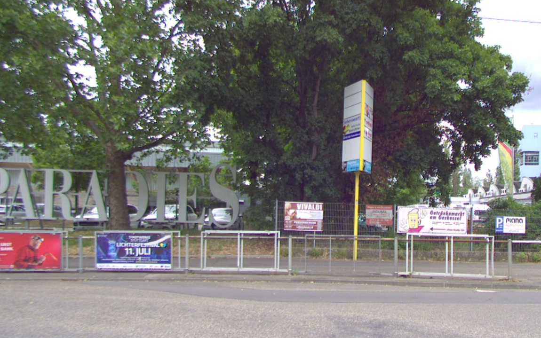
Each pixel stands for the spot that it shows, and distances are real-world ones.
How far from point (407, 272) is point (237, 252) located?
18.4ft

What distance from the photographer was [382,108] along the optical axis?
605 inches

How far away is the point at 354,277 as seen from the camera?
10.5 m

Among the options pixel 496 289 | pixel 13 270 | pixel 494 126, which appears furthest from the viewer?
pixel 494 126

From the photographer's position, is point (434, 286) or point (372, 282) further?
point (372, 282)

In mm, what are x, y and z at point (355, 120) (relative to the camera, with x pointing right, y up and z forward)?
(2483, 1362, 13532)

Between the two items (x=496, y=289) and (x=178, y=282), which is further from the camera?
(x=178, y=282)

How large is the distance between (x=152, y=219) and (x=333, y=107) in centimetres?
926

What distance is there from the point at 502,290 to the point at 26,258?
1102cm

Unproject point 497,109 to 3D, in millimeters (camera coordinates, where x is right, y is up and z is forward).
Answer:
(6895, 1758, 13675)

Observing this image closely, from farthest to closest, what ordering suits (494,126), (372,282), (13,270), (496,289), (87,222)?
(87,222), (494,126), (13,270), (372,282), (496,289)

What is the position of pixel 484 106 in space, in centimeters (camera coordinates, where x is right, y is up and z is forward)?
(680, 195, 1439)

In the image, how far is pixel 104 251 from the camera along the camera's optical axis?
39.0 ft

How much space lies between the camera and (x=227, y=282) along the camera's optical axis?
1048 centimetres

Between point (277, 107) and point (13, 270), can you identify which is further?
point (277, 107)

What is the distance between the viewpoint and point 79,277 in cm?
1146

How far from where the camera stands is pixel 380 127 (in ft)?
54.9

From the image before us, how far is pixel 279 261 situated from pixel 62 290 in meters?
5.60

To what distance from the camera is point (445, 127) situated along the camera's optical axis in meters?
19.4

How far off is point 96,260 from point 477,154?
13.2 meters

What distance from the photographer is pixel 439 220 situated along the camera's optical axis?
46.3ft

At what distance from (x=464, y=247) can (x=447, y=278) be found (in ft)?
15.6

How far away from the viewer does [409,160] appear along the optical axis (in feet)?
50.8
